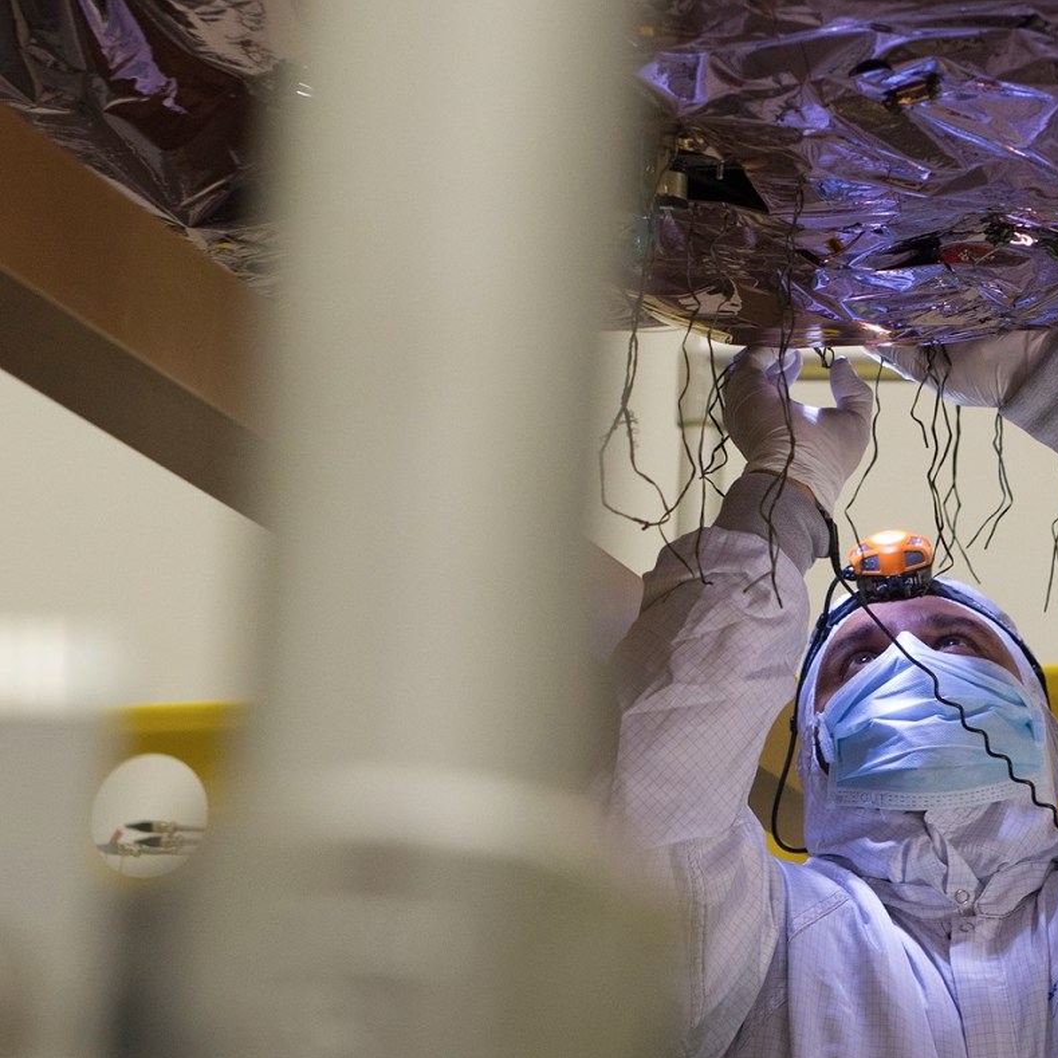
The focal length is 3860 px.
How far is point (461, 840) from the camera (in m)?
1.057
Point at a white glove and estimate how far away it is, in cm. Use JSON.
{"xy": [975, 366], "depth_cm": 233.7}
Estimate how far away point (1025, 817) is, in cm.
255.2
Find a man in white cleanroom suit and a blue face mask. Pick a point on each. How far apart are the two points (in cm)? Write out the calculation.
Man in white cleanroom suit: pixel (959, 794), depth ≈ 251.2 cm
Blue face mask: pixel (933, 728), depth ≈ 250.2 cm
Gap in the image plane ≈ 4.7 cm
Depth gap = 251.2 - 250.2 = 1.0 cm
Total distance = √(gap in the image plane² + depth gap²) = √(4.7² + 1.0²) = 4.8 cm
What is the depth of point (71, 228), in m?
1.959
